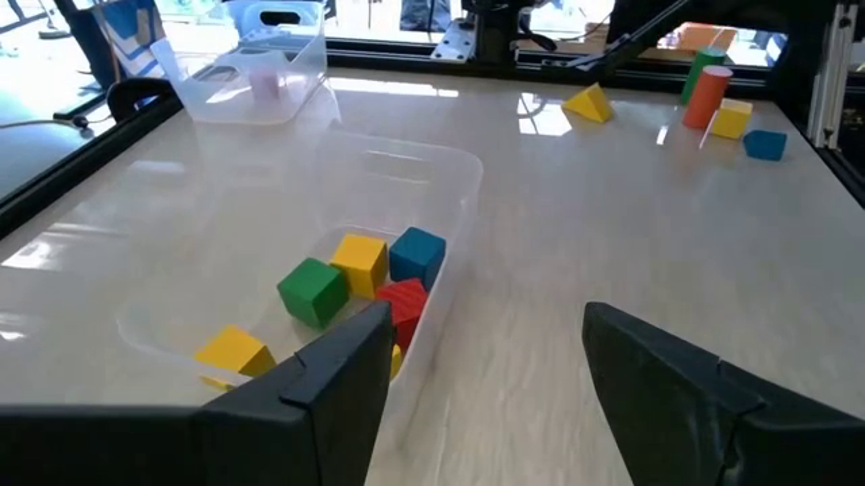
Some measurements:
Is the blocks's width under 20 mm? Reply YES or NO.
NO

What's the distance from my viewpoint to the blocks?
The blocks sits about 293 mm away.

